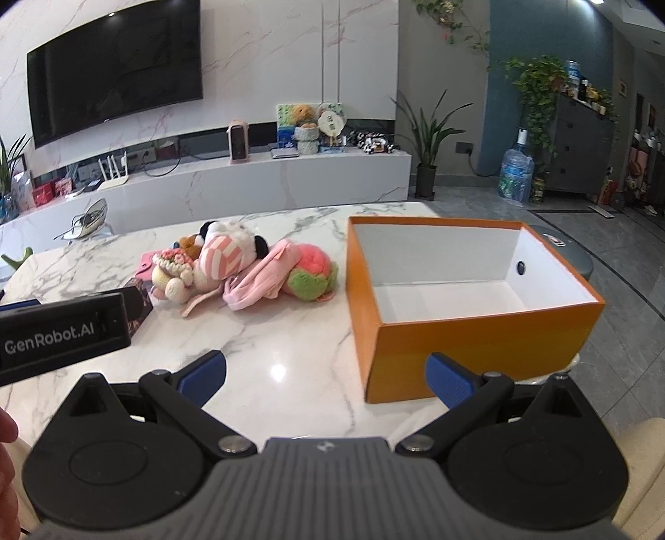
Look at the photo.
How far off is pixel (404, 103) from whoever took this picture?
It's roughly 180 centimetres from the lens.
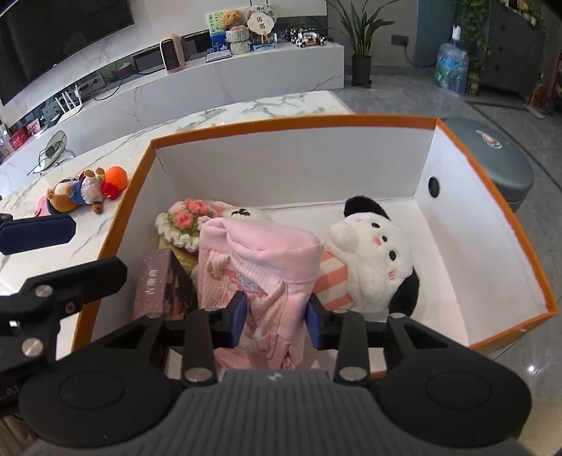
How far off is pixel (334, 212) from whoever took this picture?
It's roughly 30 centimetres from the lens.
